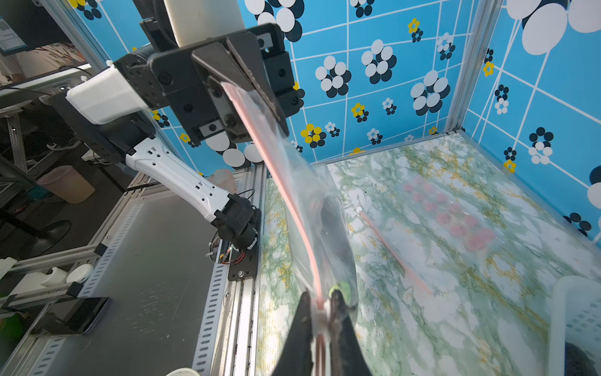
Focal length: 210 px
Looking at this photo, what's the depth of point (244, 331)? (in centimetres) Answer: 43.5 centimetres
How far from the camera would you say point (441, 196) is? (in centimetres) Answer: 57.0 centimetres
Looking at this photo, is point (279, 342) or point (422, 210) farther from where the picture was taken? Answer: point (422, 210)
Along the viewing direction, how far away is point (486, 182)? (in centimetres) Answer: 59.2 centimetres
Tell me the distance from the camera to point (234, 293). (in centimetres) Answer: 49.1 centimetres
Taking depth into account, what's the distance between point (244, 331) and point (279, 342)? (in centimetres) Answer: 8.0 centimetres
